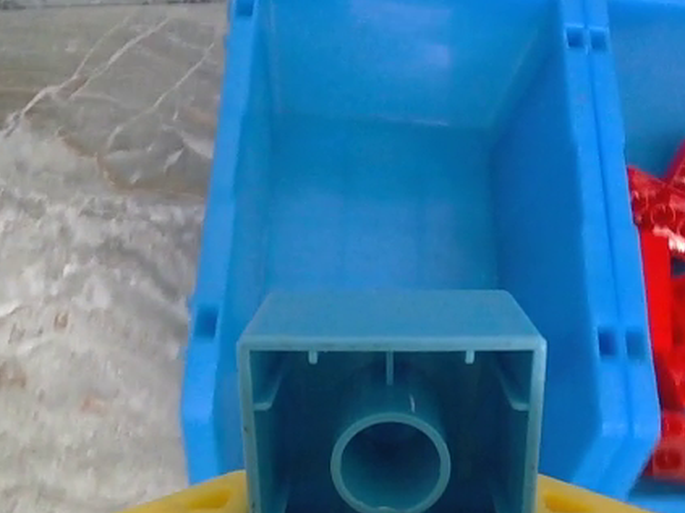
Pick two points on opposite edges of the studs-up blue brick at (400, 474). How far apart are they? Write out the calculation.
Physical size ~ 3.0 cm
Edges: (248, 474), (535, 474)
Size in the image = 535 - 248 = 287 px
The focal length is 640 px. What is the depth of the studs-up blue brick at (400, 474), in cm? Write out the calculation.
Distance = focal length * physical size / size in the image = 640 * 3.0 / 287 = 6.7 cm
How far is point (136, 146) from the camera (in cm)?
35.7
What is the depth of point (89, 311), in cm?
32.2
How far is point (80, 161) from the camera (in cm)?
35.0
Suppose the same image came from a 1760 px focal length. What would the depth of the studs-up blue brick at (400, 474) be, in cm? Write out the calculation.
Distance = focal length * physical size / size in the image = 1760 * 3.0 / 287 = 18.4 cm
